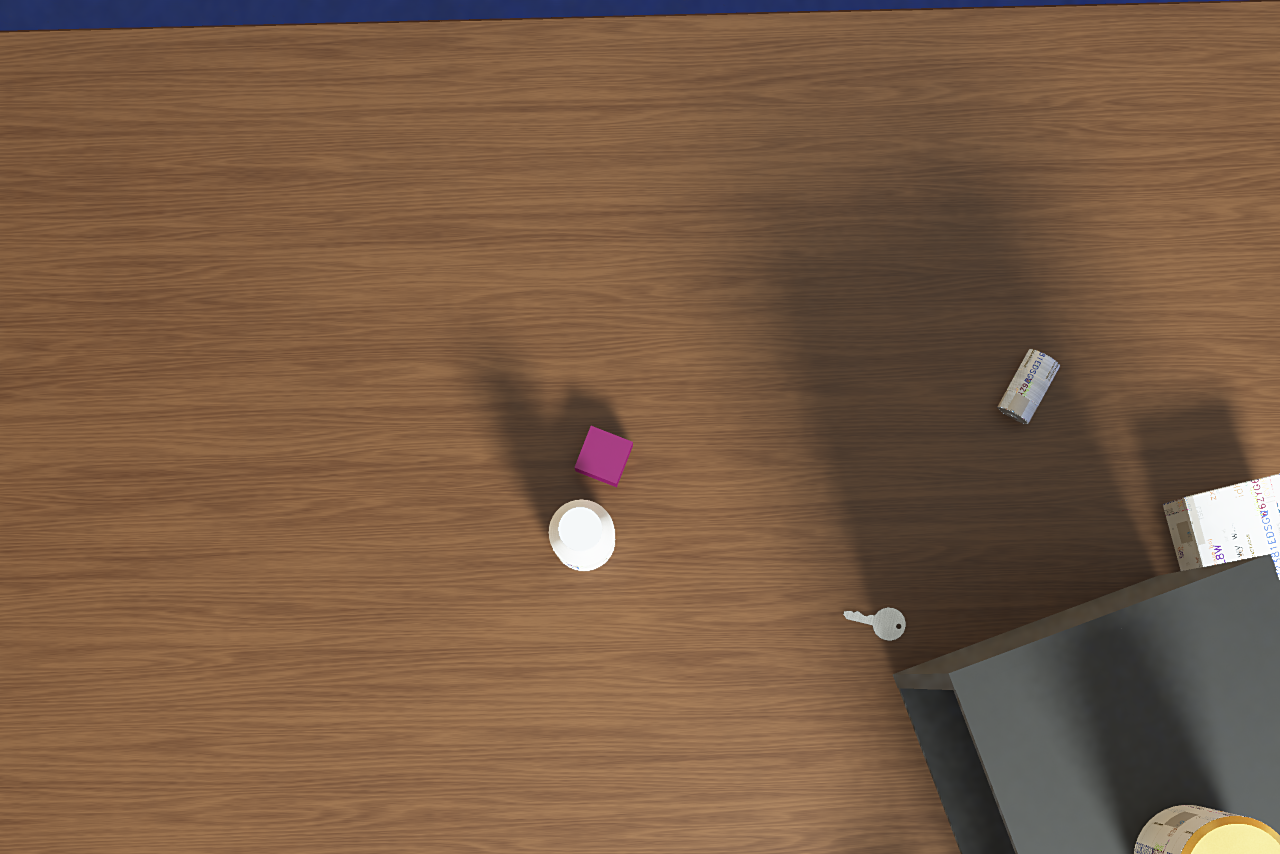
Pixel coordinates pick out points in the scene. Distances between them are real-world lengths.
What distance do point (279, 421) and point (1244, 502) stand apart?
2.321 ft

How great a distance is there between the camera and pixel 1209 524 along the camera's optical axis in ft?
5.475

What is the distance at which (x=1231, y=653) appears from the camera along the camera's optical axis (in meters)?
1.421

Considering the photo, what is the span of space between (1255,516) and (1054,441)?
0.524 ft

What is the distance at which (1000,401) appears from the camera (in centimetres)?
173.5

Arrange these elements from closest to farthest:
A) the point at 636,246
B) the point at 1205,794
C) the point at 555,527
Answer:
the point at 1205,794 → the point at 555,527 → the point at 636,246

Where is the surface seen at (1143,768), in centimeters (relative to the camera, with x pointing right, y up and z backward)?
(30.4, -20.6, -141.3)

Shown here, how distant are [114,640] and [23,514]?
0.117m

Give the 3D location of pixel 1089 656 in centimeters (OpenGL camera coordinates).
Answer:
(27.3, -13.9, -142.1)

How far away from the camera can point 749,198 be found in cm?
176.4

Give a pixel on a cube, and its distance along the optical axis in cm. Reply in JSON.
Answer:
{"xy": [603, 456], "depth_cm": 171.0}

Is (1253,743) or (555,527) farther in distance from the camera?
(555,527)

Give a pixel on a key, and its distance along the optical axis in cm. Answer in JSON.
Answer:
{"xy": [881, 622], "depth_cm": 172.8}

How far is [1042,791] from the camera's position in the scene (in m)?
1.412

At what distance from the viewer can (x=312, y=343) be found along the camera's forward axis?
5.746 ft

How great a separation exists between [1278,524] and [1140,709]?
31.1 cm

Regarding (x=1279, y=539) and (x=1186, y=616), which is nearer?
(x=1186, y=616)

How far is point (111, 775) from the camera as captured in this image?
1.717 meters

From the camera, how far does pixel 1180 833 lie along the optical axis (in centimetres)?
131.8
